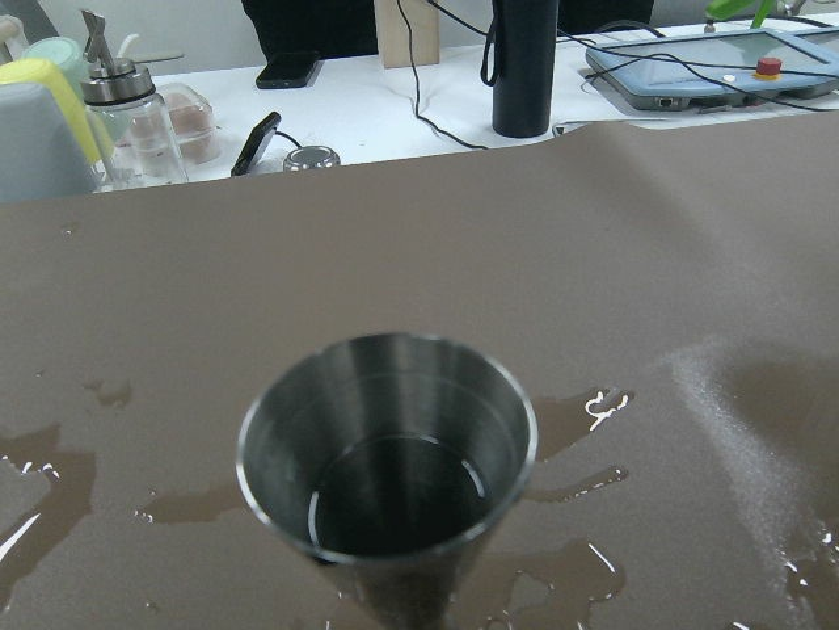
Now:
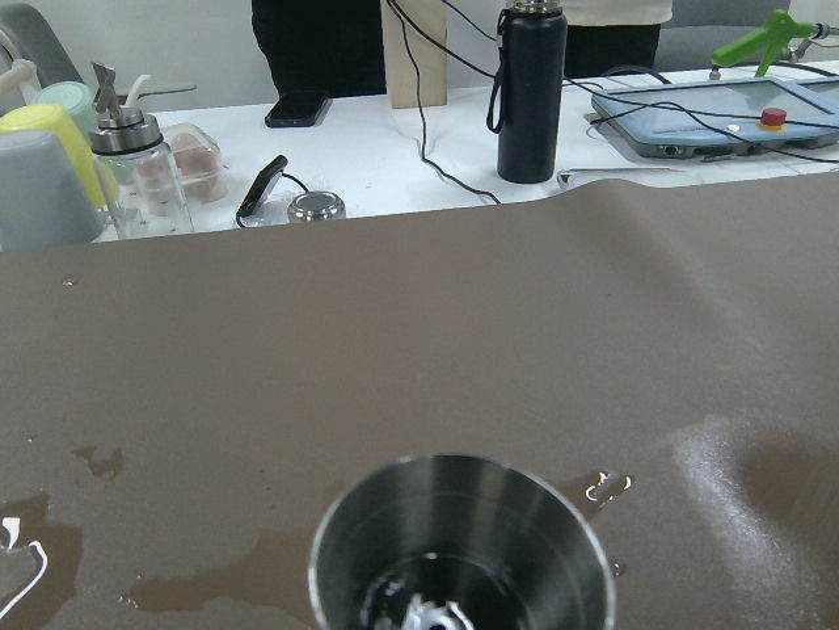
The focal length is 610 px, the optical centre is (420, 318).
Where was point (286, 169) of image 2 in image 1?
[279, 127]
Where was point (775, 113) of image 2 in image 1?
[770, 62]
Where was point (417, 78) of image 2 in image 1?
[409, 36]
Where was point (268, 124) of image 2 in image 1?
[258, 85]
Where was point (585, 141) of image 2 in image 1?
[580, 95]
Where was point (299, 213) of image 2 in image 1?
[294, 167]
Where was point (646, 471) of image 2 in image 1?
[646, 387]
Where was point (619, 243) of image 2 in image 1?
[616, 181]
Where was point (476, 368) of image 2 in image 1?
[477, 299]
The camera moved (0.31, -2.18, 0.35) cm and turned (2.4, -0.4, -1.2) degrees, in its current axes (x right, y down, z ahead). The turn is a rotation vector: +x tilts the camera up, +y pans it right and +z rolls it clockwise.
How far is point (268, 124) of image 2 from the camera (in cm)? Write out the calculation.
In image 1: (258, 85)
Lens distortion: small
Without the rotation = (258, 85) rotated by (-2.4, 0.4, 1.2) degrees = (270, 111)
Disparity in y = 111 - 124 = -13 px
Pixels from centre = 111 - 318 = -207 px
Depth = (focal length · move down - pixels from centre · move ahead) / disparity = (610 · (-2.18) - (-207) · 0.35) / (-13) = (-1329.8 - (-72.45)) / (-13) = -1257.35 / (-13) = 96.7 cm
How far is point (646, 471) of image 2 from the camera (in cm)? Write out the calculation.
In image 1: (646, 387)
Lens distortion: small
Without the rotation = (646, 387) rotated by (-2.4, 0.4, 1.2) degrees = (650, 418)
Disparity in y = 418 - 471 = -53 px
Pixels from centre = 418 - 318 = 100 px
Depth = (focal length · move down - pixels from centre · move ahead) / disparity = (610 · (-2.18) - 100 · 0.35) / (-53) = (-1329.8 - 35) / (-53) = -1364.8 / (-53) = 25.8 cm
